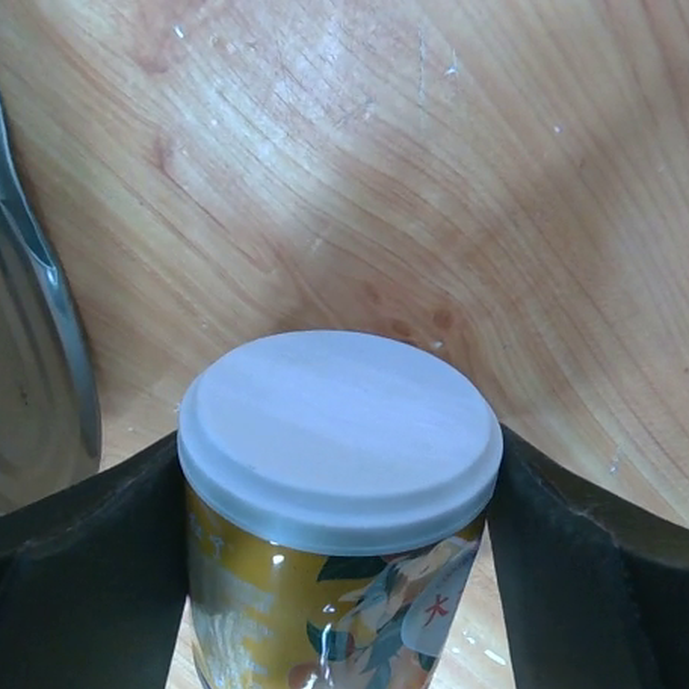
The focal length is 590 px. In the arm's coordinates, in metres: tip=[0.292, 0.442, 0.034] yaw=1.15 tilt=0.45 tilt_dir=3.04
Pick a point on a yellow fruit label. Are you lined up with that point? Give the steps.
Yellow fruit label: at (307, 638)
Spot straight below the gripper: (346, 435)
Offset right in the image: about 0.003 m
Offset up in the image: about -0.011 m
Image right, in the arm's axes = (cos(yaw), sin(yaw)) = (cos(1.15), sin(1.15)) = (0.408, 0.913)
Image up, in the arm's axes = (-sin(yaw), cos(yaw)) = (-0.913, 0.408)
Move = offset right * image right + offset up * image up = 0.003 * (0.408, 0.913) + (-0.011) * (-0.913, 0.408) = (0.011, -0.002) m
Goal = tip + move = (0.292, 0.442) + (0.011, -0.002) = (0.303, 0.440) m
Distance to move = sqrt(0.011^2 + (-0.002)^2) = 0.011 m
Lined up (within 0.02 m)? 0.011 < 0.02, so yes
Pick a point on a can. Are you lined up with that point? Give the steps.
Can: at (340, 452)
Spot straight below the gripper: (346, 435)
Offset right in the image: about 0.007 m
Offset up in the image: about 0.019 m (measured in the arm's xy plane; from this camera angle, the point appears below the landing spot)
Image right, in the arm's axes = (cos(yaw), sin(yaw)) = (cos(1.15), sin(1.15)) = (0.408, 0.913)
Image up, in the arm's axes = (-sin(yaw), cos(yaw)) = (-0.913, 0.408)
Move = offset right * image right + offset up * image up = 0.007 * (0.408, 0.913) + 0.019 * (-0.913, 0.408) = (-0.014, 0.014) m
Goal = tip + move = (0.292, 0.442) + (-0.014, 0.014) = (0.278, 0.456) m
Distance to move = sqrt((-0.014)^2 + 0.014^2) = 0.01980 m
Lined up (within 0.02 m)? 0.01980 < 0.02, so yes
